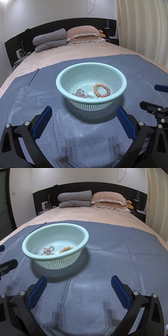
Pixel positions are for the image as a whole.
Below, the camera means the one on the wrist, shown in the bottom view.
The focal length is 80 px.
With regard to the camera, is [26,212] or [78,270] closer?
[78,270]

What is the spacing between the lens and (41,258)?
0.145 meters

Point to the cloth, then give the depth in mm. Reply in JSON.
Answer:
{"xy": [123, 258], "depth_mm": 255}

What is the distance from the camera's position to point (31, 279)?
0.187 meters

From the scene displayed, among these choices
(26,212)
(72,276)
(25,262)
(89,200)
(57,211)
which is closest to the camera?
(72,276)

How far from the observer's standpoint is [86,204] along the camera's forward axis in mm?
1228

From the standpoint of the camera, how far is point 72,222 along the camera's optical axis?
51.4 cm

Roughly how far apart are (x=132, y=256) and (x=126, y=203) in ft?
5.464

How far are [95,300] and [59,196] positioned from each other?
5.297 feet

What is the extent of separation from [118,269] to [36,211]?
250.8cm

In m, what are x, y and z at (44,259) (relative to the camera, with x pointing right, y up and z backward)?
(-0.079, -0.016, -0.147)

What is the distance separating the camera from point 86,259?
0.837 ft

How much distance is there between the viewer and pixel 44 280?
0.312ft

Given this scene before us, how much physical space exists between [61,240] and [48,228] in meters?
0.074

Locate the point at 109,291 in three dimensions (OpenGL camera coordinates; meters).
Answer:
(0.062, -0.094, -0.168)

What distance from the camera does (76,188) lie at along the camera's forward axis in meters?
1.354

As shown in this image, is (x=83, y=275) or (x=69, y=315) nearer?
(x=69, y=315)

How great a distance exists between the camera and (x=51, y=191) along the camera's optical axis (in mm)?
1423
